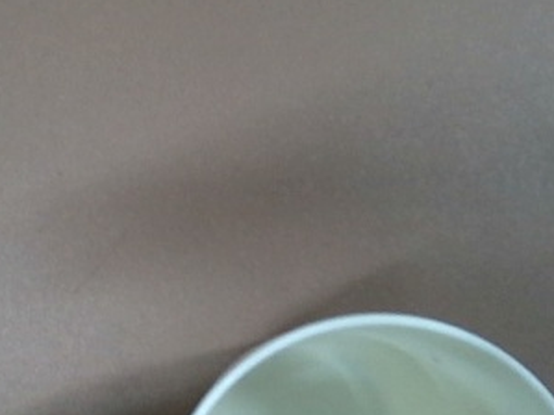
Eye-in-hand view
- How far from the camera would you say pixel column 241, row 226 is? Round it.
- About 8 in.
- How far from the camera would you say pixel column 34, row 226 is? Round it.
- About 8 in.
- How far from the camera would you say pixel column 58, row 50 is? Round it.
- About 8 in.
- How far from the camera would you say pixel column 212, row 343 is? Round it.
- About 8 in.
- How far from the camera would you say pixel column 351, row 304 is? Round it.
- About 8 in.
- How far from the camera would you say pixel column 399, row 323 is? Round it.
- About 5 in.
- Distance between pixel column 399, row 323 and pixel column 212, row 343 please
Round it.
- About 3 in.
